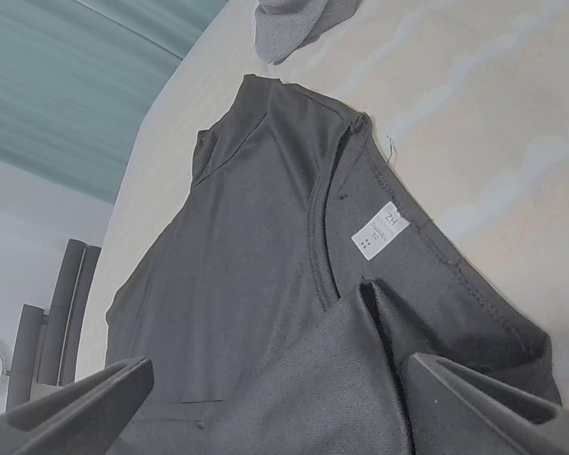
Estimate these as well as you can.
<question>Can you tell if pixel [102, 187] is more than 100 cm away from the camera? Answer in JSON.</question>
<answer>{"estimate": true}</answer>
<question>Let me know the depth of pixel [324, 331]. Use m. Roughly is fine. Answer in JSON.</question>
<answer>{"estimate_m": 0.15}</answer>
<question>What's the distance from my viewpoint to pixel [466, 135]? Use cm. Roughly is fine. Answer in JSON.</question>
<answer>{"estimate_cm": 13}</answer>
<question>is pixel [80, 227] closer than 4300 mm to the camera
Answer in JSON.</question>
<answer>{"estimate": true}</answer>
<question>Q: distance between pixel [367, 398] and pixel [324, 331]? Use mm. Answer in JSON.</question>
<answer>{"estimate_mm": 42}</answer>
